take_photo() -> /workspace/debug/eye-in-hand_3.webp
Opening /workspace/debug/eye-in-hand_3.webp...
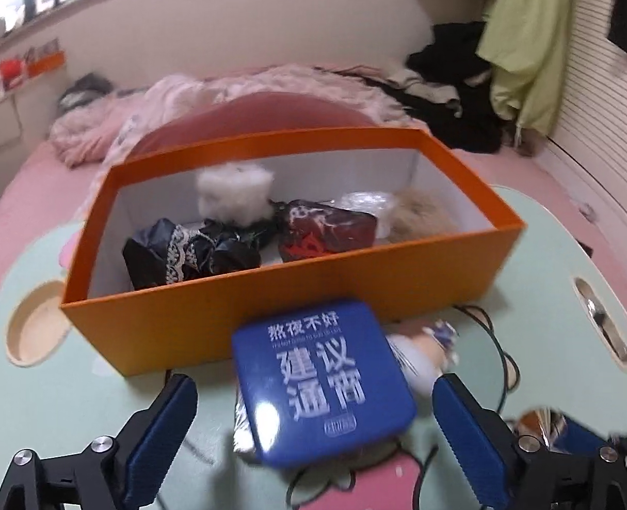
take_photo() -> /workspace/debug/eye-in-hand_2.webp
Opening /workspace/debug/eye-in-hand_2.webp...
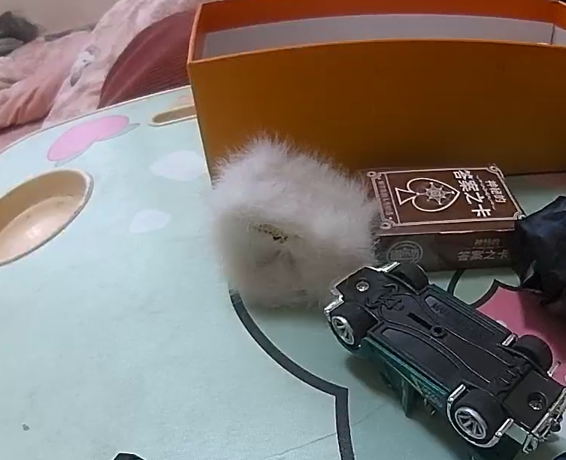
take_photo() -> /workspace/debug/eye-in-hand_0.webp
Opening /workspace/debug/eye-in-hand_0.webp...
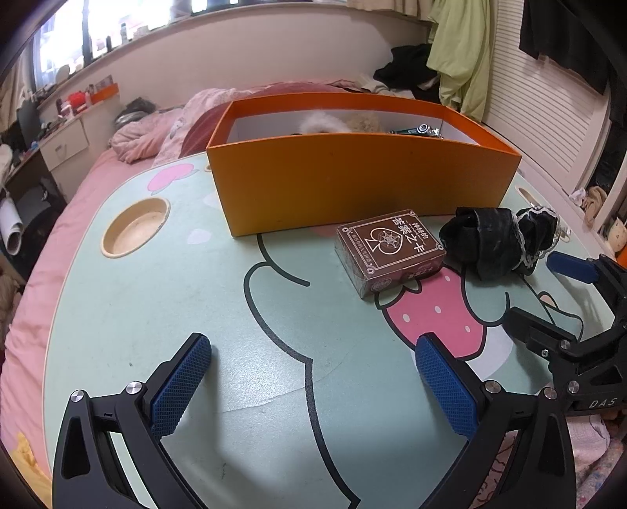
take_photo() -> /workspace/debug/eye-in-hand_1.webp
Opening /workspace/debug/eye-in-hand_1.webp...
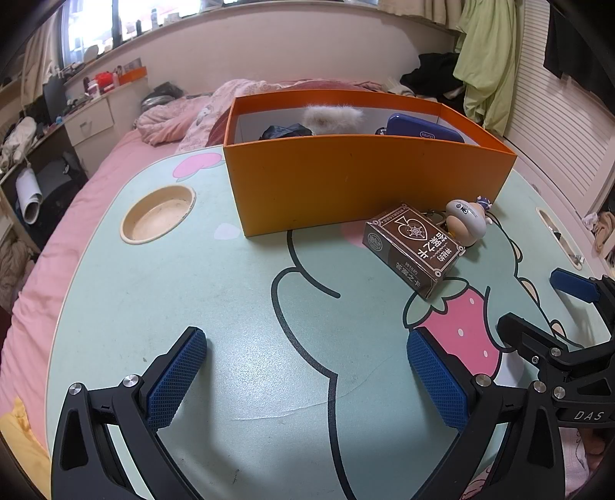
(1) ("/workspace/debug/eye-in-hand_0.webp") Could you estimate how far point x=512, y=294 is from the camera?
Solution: 0.129 m
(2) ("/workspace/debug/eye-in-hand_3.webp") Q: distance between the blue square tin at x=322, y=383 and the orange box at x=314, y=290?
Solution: 0.039 m
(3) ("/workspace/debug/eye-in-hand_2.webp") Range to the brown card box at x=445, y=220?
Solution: 0.147 m
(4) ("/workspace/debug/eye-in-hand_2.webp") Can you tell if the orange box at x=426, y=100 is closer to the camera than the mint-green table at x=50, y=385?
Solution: No
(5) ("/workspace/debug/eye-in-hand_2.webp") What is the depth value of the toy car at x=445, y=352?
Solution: 0.102 m
